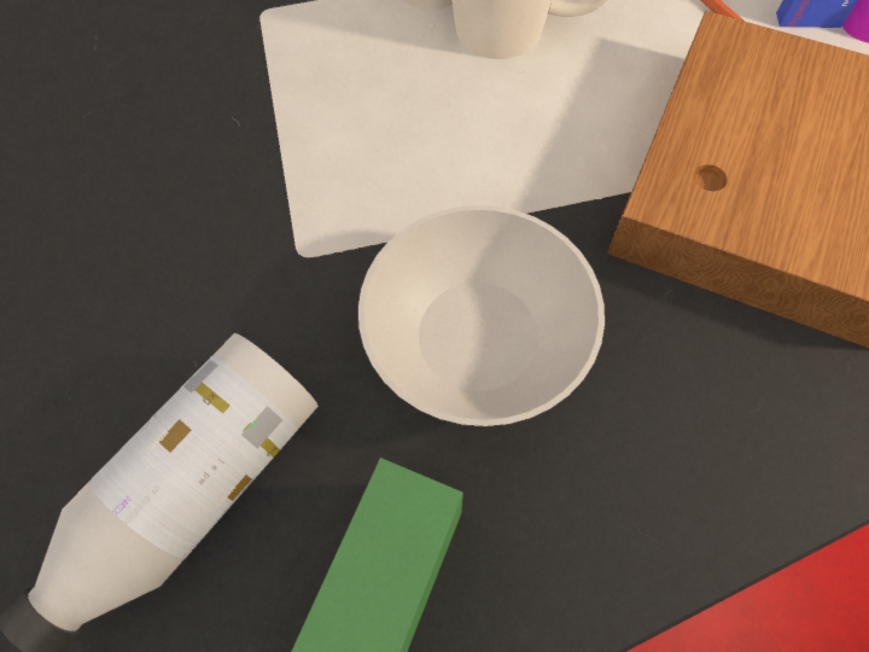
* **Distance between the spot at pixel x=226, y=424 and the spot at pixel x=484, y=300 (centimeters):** 15.6 centimetres
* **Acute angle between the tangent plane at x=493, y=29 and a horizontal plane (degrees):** 84 degrees
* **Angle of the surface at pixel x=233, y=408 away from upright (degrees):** 70 degrees
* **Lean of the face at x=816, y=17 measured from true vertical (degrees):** 0 degrees
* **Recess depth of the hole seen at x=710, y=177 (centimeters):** 0.7 centimetres
